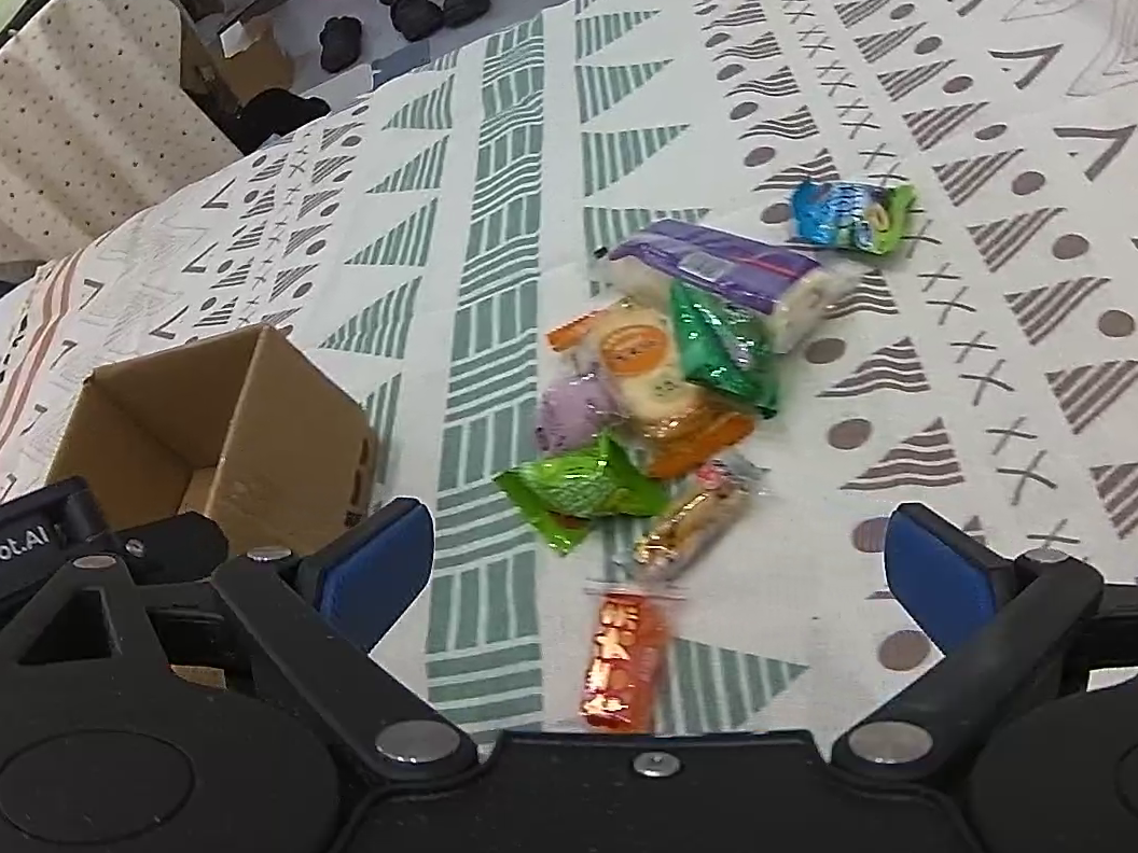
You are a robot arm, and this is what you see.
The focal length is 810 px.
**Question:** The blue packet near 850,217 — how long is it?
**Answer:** It's 5.9 centimetres long.

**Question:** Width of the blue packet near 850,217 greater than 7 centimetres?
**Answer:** No

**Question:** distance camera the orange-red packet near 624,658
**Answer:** Approximately 26.0 centimetres.

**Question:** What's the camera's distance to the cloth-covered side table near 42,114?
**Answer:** That's 76.5 centimetres.

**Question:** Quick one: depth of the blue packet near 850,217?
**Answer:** Approximately 35.8 centimetres.

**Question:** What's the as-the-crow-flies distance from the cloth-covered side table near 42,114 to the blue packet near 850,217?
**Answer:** About 96.8 centimetres apart.

